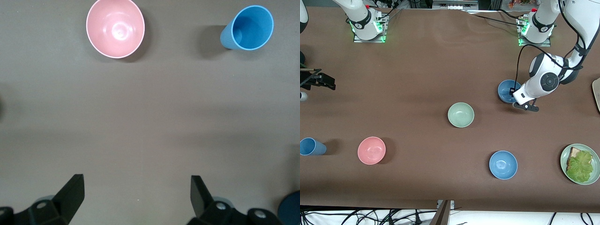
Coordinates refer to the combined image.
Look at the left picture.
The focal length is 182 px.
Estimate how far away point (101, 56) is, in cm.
48.2
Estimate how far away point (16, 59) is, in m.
0.49
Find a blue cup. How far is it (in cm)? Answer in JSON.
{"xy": [248, 29], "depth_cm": 42.4}
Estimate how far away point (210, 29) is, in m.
0.46
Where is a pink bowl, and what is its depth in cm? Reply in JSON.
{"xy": [116, 28], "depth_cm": 45.5}
